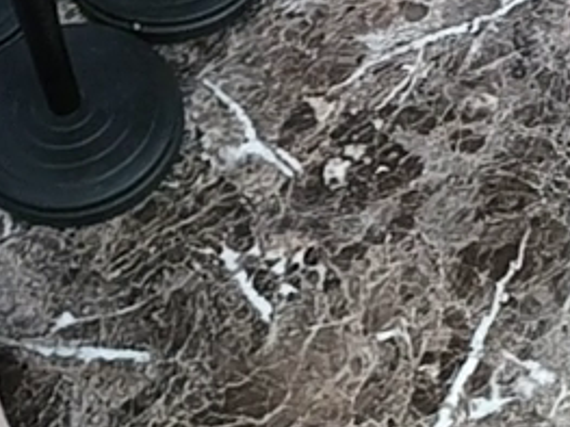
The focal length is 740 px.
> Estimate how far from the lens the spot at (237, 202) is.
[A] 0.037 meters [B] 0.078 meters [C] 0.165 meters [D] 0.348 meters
D
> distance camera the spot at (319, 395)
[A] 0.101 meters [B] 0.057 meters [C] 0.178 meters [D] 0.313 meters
D
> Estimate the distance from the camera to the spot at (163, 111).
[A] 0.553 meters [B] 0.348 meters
B
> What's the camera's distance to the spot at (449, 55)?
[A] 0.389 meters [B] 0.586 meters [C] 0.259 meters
A
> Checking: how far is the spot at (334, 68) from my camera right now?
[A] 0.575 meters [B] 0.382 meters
B
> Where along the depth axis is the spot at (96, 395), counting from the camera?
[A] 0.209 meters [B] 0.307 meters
B
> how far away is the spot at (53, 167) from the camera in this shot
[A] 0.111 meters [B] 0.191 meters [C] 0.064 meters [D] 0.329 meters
D
